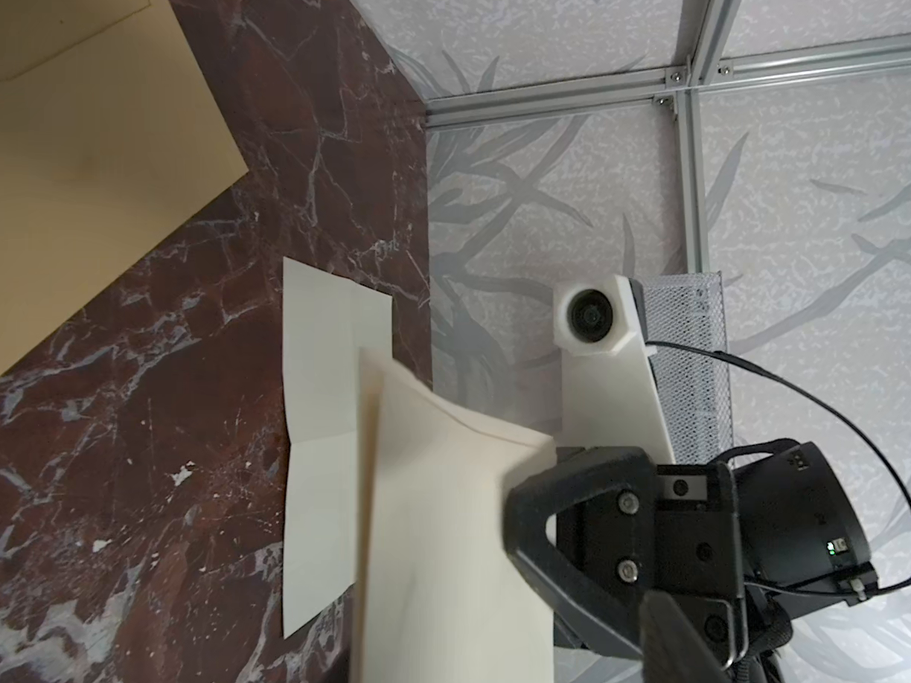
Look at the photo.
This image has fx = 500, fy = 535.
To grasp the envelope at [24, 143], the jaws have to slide left.
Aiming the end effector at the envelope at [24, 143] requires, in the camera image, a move up.
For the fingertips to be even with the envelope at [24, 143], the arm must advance 6.2 in.
